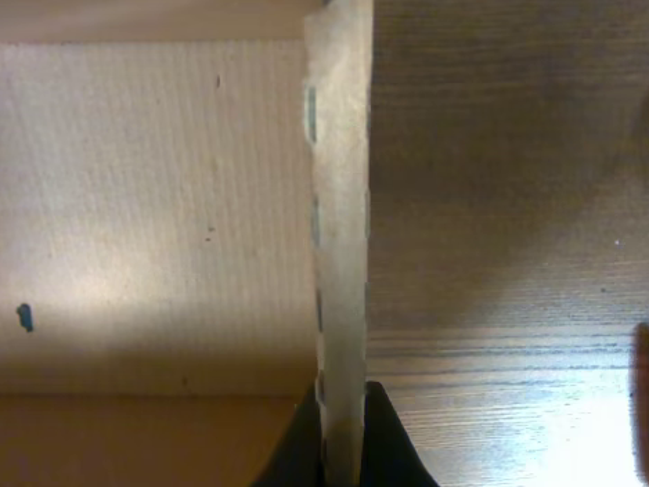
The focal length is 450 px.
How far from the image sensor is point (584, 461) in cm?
27.1

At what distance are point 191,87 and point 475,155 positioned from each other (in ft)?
0.58

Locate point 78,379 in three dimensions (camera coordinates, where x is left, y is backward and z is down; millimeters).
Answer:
(94, -176, 52)

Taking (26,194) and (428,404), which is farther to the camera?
(428,404)

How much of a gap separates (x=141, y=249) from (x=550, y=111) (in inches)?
9.25

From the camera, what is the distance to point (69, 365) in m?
0.17

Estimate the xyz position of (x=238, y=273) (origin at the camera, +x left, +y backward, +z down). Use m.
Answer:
(0.030, -0.160, 0.010)

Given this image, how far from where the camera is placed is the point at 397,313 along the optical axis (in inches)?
10.63

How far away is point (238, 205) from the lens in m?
0.15

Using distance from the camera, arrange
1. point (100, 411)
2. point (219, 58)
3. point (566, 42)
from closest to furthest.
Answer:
point (219, 58), point (100, 411), point (566, 42)

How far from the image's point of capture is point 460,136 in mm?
262

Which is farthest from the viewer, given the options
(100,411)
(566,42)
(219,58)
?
(566,42)

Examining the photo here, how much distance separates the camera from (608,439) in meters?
0.27

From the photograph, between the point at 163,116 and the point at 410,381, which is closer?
the point at 163,116

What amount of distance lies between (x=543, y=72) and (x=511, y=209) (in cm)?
8.3

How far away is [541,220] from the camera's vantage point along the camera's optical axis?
263 millimetres

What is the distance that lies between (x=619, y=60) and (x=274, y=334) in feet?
0.84

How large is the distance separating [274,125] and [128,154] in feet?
0.16

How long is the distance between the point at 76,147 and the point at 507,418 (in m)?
0.27

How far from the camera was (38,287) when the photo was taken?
0.17 m

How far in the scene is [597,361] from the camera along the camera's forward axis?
266 millimetres

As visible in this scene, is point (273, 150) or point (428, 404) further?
point (428, 404)

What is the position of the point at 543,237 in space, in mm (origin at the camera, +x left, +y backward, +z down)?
(-132, -263, -4)
